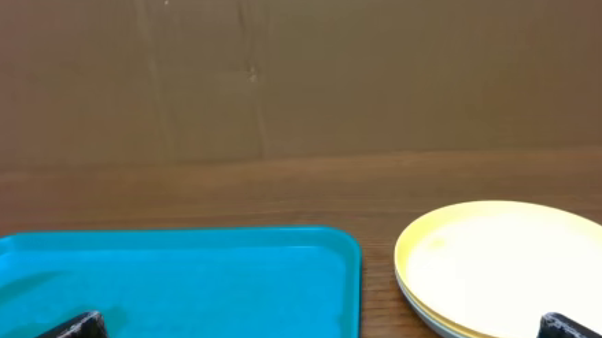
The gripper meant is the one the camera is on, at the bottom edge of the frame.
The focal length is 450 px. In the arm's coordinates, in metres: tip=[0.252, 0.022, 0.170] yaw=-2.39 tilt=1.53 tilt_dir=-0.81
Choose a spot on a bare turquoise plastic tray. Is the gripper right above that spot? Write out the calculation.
Bare turquoise plastic tray: pixel (228, 304)
Going straight down, the gripper lands: below the image
Error right in the image: about -0.099 m
Error up in the image: about 0.215 m
Image right, in the arm's axes = (cos(yaw), sin(yaw)) = (cos(-2.39), sin(-2.39)) = (-0.731, -0.683)
Image up, in the arm's axes = (-sin(yaw), cos(yaw)) = (0.683, -0.731)
Move = error right * image right + error up * image up = -0.099 * (-0.731, -0.683) + 0.215 * (0.683, -0.731) = (0.219, -0.090) m
New position = tip + move = (0.252, 0.022) + (0.219, -0.090) = (0.471, -0.068) m
Length of the move = sqrt(0.219^2 + (-0.090)^2) = 0.237 m
Lined up (within 0.02 m)? 0.237 >= 0.02, so no
